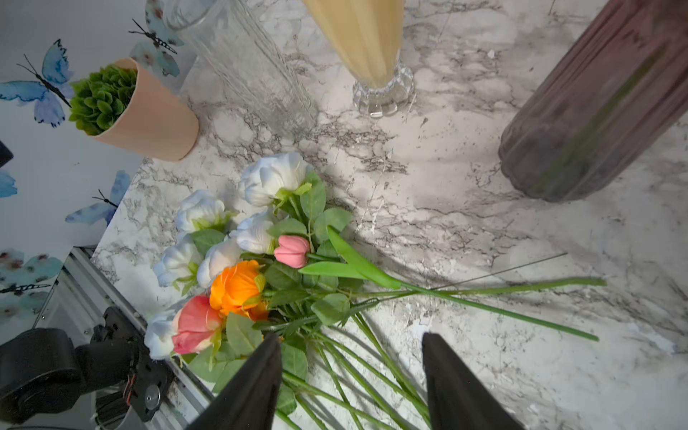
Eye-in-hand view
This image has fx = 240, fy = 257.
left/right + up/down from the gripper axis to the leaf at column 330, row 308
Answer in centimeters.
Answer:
left by 1.7 cm, down by 10.9 cm
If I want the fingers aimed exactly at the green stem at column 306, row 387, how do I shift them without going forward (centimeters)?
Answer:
left by 4.5 cm, down by 19.6 cm
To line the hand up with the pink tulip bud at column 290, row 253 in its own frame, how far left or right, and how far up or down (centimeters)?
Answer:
left by 6.5 cm, down by 7.2 cm
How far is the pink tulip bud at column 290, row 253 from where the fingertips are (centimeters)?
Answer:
19.0 cm
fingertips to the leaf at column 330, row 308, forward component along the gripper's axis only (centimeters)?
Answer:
12.3 cm
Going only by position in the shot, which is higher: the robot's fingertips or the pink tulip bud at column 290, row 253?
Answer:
the pink tulip bud at column 290, row 253
